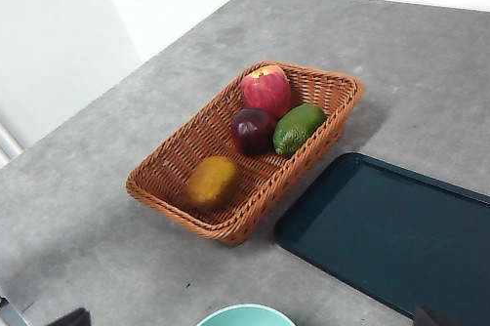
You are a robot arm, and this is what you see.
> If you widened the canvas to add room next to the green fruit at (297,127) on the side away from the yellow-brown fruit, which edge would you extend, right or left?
right
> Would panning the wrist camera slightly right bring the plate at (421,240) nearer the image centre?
yes
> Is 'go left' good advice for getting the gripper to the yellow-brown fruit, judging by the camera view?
yes
